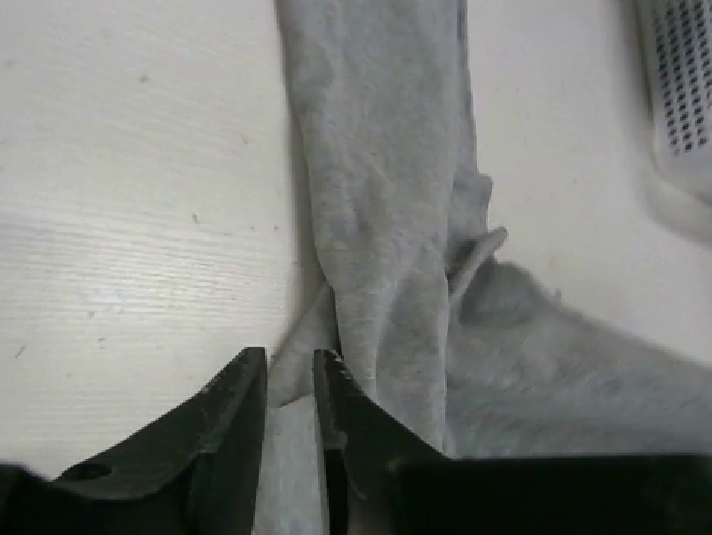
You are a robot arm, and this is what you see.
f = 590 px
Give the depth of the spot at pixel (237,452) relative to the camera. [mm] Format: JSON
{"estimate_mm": 91}
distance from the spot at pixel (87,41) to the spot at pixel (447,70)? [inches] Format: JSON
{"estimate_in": 9.7}
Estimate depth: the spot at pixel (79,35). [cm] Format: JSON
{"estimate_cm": 24.0}
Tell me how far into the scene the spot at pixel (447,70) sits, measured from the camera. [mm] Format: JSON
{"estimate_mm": 413}
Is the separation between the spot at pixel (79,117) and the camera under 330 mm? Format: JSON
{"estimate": true}
